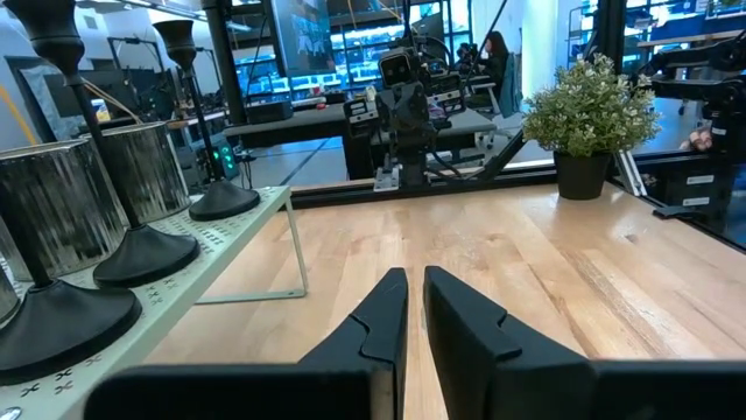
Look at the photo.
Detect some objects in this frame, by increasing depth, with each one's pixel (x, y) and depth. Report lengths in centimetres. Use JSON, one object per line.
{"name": "black candlestick holder", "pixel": [57, 326], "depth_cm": 17.8}
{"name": "black candlestick holder", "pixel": [146, 254], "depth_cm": 25.1}
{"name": "silver metal can", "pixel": [64, 191], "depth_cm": 26.8}
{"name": "black candlestick holder", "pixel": [223, 200], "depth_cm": 35.7}
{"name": "silver metal can", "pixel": [145, 158], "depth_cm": 35.9}
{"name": "potted plant", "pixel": [591, 113], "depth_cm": 55.7}
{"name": "black monitor", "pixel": [301, 29], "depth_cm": 111.9}
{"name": "black monitor", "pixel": [142, 81], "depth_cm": 346.7}

